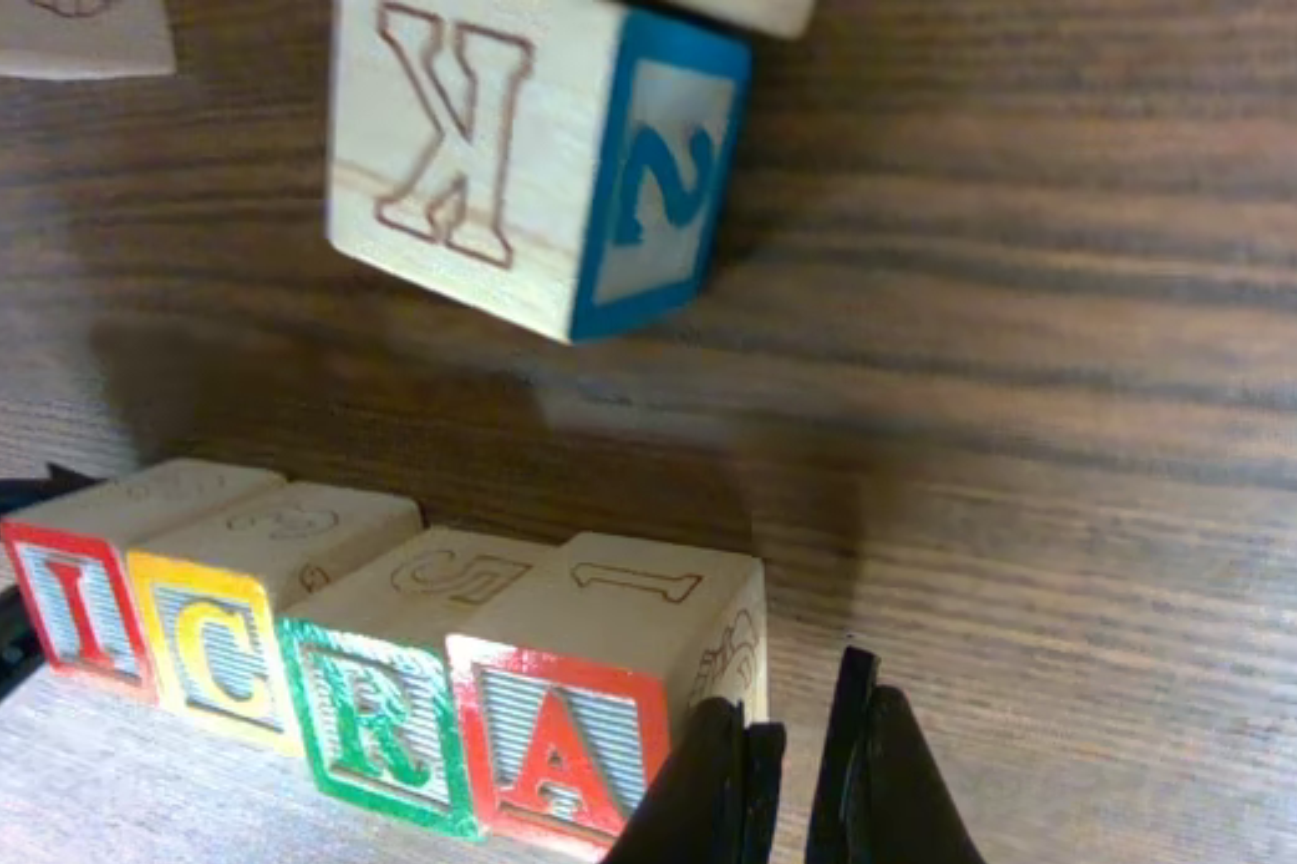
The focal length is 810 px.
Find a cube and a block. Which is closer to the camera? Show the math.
Cube: pixel (240, 563), depth ≈ 11.5 cm
Block: pixel (538, 115), depth ≈ 7.1 cm
Comparison: 7.1 < 11.5
Answer: block
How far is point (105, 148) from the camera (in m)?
0.14
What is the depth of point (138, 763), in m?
0.20
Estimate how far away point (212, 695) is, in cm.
12.1
